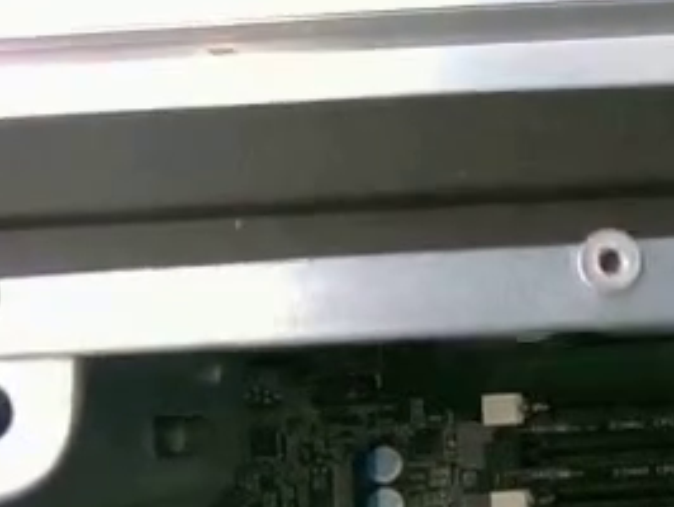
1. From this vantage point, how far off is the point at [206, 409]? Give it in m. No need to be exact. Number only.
0.16
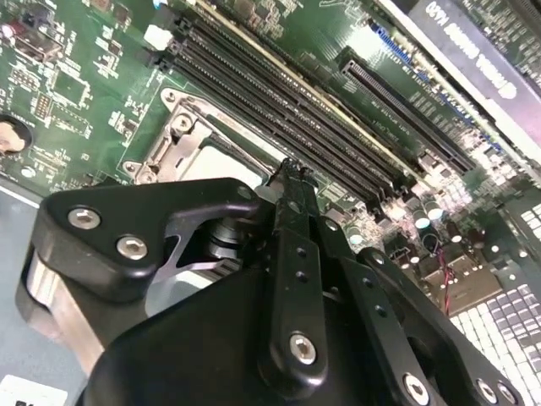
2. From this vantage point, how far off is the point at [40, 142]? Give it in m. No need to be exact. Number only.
0.20
